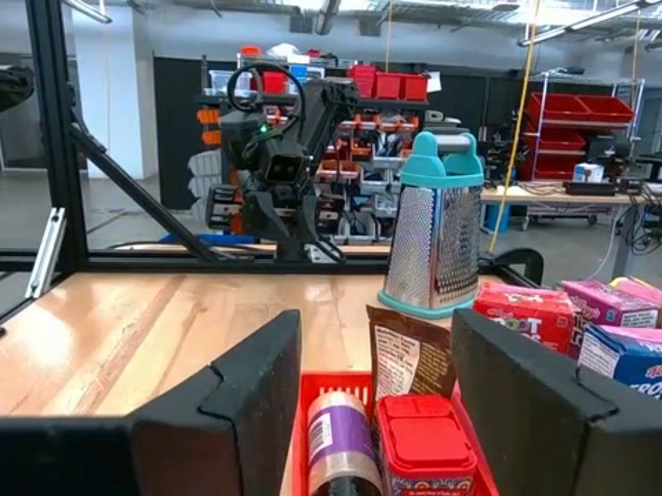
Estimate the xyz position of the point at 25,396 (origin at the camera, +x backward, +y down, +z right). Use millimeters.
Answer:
(-407, 137, -283)

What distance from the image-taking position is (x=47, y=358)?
471mm

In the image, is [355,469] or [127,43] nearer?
[355,469]

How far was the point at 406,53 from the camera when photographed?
16.959ft

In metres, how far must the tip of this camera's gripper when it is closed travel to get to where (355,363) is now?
0.395

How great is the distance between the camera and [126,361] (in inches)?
18.68

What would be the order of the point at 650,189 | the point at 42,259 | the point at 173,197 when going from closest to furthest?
1. the point at 42,259
2. the point at 650,189
3. the point at 173,197

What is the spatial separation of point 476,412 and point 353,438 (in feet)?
0.757

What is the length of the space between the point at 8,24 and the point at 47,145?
18.737ft

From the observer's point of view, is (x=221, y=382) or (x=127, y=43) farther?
(x=127, y=43)

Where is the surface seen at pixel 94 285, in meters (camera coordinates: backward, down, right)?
(-0.681, 0.058, -0.364)

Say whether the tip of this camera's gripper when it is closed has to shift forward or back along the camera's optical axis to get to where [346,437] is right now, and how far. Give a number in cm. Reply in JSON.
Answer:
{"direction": "forward", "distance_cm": 19.1}

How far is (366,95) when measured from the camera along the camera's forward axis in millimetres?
2312

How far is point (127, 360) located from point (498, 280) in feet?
1.965

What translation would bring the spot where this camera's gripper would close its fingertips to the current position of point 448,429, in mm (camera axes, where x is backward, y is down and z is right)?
(-146, 86, 57)

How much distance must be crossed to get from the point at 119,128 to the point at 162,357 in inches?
214.39

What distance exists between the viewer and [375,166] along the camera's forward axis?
2.368m

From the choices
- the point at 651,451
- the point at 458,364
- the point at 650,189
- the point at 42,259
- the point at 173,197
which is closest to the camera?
the point at 651,451

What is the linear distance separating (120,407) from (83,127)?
0.490 meters

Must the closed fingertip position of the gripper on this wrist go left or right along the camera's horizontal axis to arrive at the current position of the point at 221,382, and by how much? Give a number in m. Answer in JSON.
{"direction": "left", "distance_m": 0.027}

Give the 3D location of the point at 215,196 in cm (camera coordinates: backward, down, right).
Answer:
(-56.1, -6.5, -14.5)

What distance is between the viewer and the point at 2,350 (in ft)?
1.582

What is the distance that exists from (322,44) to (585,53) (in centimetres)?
306.0

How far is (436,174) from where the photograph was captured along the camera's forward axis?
57.8 centimetres

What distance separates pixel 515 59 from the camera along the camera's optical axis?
5.140 m

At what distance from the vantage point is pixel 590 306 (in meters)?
0.360

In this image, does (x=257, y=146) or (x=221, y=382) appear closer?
(x=221, y=382)
